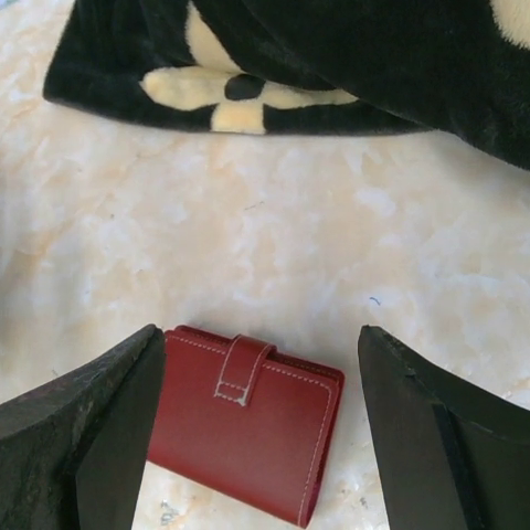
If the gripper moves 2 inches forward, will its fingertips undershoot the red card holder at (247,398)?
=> no
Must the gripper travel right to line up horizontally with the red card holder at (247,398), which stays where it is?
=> no
